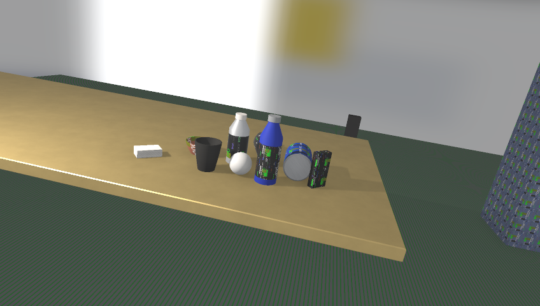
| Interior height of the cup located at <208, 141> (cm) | 7 cm |
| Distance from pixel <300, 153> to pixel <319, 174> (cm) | 7 cm |
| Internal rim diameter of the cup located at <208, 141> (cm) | 6 cm |
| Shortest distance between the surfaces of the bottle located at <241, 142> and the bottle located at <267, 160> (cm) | 8 cm |
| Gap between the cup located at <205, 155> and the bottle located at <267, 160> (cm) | 9 cm |
